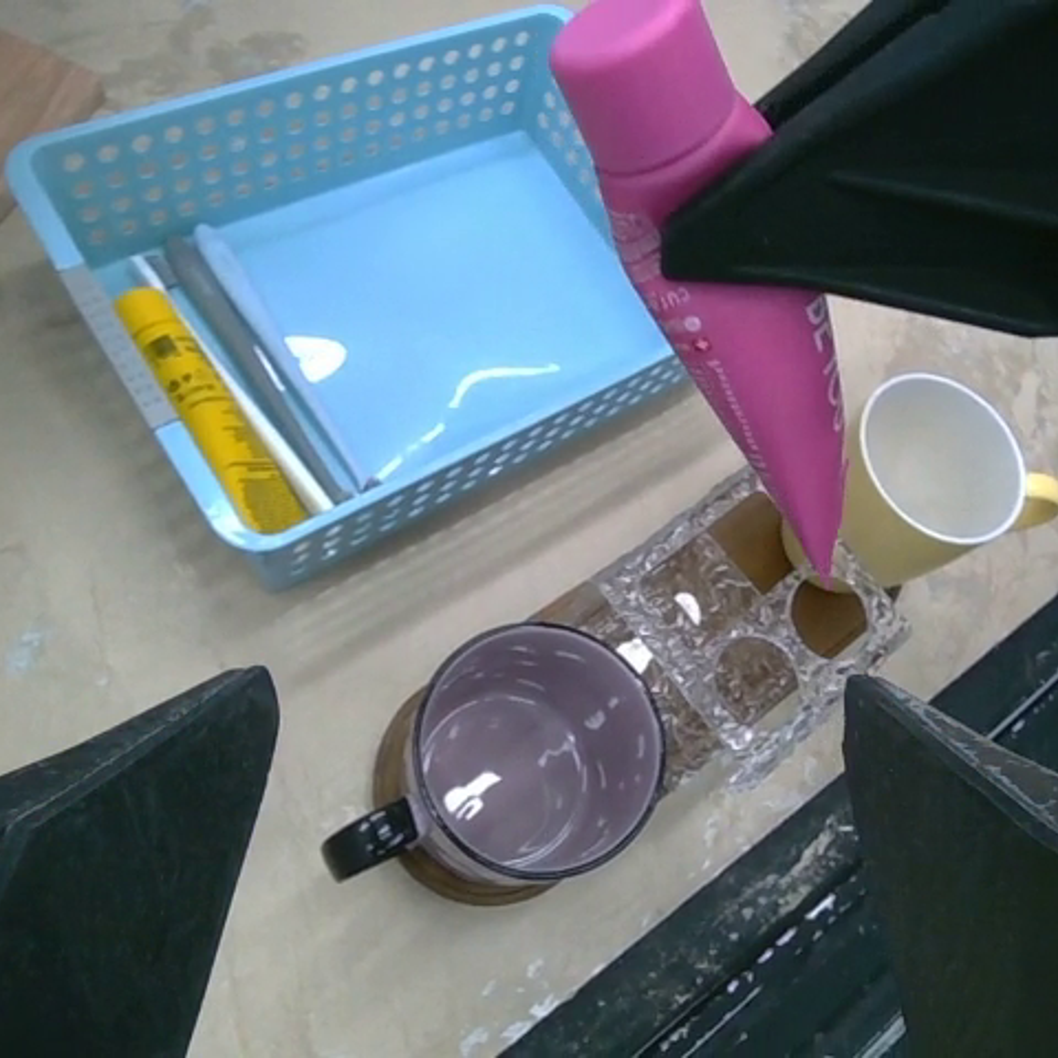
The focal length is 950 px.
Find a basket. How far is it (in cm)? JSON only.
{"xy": [380, 166], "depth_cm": 52.8}
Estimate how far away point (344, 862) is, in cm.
31.2
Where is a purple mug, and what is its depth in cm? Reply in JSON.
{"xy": [534, 759], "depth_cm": 40.9}
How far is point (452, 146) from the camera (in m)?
0.552
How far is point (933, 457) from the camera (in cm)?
43.4
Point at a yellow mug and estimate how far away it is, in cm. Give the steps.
Position in the image: (944, 494)
Opposite edges: (893, 377), (966, 549)
Size in pixels = √((966 - 893)² + (549 - 377)²) = 187 px
Real size ≈ 8.1 cm
Distance = focal length × real size / size in pixels = 950 × 8.1 / 187 = 41.1 cm
